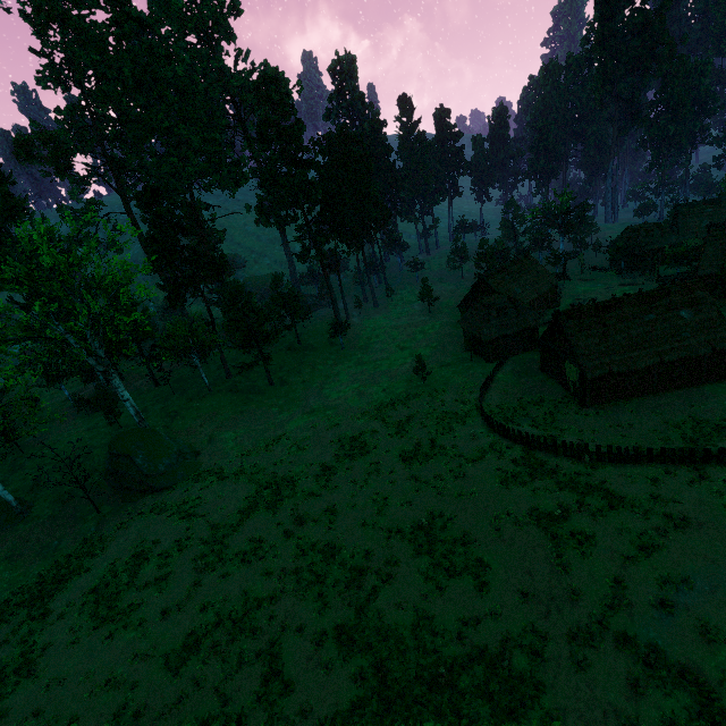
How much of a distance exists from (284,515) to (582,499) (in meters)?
19.3

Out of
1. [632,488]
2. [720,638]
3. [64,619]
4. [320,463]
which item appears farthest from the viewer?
[320,463]

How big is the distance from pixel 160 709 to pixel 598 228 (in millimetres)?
98730

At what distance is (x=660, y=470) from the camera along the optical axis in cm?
2058

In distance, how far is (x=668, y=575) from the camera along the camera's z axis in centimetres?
1589

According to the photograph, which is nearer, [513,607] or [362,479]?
[513,607]

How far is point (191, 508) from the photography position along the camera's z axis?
29359 mm

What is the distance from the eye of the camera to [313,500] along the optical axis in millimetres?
27297

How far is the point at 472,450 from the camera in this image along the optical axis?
89.5 feet

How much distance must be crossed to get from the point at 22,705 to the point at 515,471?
2929 centimetres

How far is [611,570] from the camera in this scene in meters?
16.7

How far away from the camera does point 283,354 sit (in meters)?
54.6

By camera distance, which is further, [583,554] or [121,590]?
[121,590]

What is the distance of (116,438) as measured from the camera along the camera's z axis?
34.6m

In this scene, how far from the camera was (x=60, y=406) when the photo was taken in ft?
181

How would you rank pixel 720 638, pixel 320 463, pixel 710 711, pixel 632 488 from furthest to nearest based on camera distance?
pixel 320 463 > pixel 632 488 > pixel 720 638 > pixel 710 711

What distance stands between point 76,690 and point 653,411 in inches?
1632

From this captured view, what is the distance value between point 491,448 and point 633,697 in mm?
14680

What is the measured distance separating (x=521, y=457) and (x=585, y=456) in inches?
151

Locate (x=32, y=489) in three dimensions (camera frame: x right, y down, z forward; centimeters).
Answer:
(-3259, 1247, 3578)

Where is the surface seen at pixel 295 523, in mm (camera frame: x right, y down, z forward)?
(-4689, 11151, 25219)

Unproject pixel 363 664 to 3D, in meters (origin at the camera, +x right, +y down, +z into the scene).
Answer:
(0.03, 13.68, 16.48)
